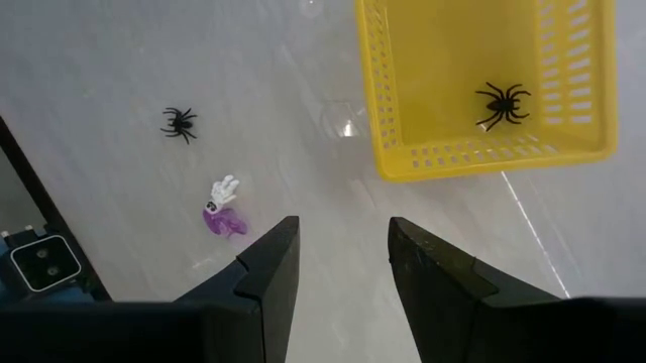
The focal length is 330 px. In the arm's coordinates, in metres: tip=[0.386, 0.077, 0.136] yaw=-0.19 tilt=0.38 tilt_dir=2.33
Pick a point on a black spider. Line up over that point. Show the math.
Black spider: at (501, 104)
Where the gripper would land: (394, 180)
Gap right in the picture ≈ 0.065 m
Gap up in the picture ≈ 0.051 m
Picture right, in the arm's axes = (cos(yaw), sin(yaw)) = (cos(-0.19), sin(-0.19)) = (0.982, -0.189)
Picture up, in the arm's axes = (-sin(yaw), cos(yaw)) = (0.189, 0.982)
Move = gap right * picture right + gap up * picture up = 0.065 * (0.982, -0.189) + 0.051 * (0.189, 0.982) = (0.073, 0.038) m
New position = tip + move = (0.386, 0.077) + (0.073, 0.038) = (0.459, 0.115) m
Length of the move = sqrt(0.073^2 + 0.038^2) = 0.082 m
Lined up to begin with (within 0.02 m)? 0.082 >= 0.02, so no
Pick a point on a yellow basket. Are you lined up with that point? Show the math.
Yellow basket: at (485, 81)
Where the gripper would land: (394, 180)
Gap right in the picture ≈ 0.055 m
Gap up in the picture ≈ 0.065 m
Picture right, in the arm's axes = (cos(yaw), sin(yaw)) = (cos(-0.19), sin(-0.19)) = (0.982, -0.189)
Picture up, in the arm's axes = (-sin(yaw), cos(yaw)) = (0.189, 0.982)
Move = gap right * picture right + gap up * picture up = 0.055 * (0.982, -0.189) + 0.065 * (0.189, 0.982) = (0.066, 0.053) m
New position = tip + move = (0.386, 0.077) + (0.066, 0.053) = (0.452, 0.130) m
Length of the move = sqrt(0.066^2 + 0.053^2) = 0.085 m
Lined up (within 0.02 m)? 0.085 >= 0.02, so no
